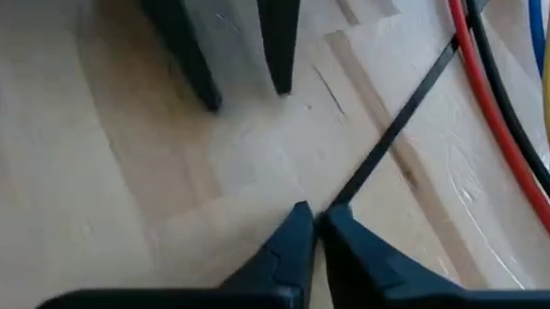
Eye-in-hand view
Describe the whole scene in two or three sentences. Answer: Dark gripper jaws at the bottom hold a thin black strip over a pale, wood-like surface with strips of clear tape on it. Two dark pointed tips reach in from the top, and several coloured cables run along the right side.
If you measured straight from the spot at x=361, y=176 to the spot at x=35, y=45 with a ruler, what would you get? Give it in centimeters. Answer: Best guess: 10.8cm.
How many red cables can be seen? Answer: One
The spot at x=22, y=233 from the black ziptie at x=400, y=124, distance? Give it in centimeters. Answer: 11.7cm
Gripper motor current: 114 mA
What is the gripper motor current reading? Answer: The gripper motor current is 114 mA.
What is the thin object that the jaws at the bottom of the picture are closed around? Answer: A black strip, like a zip tie
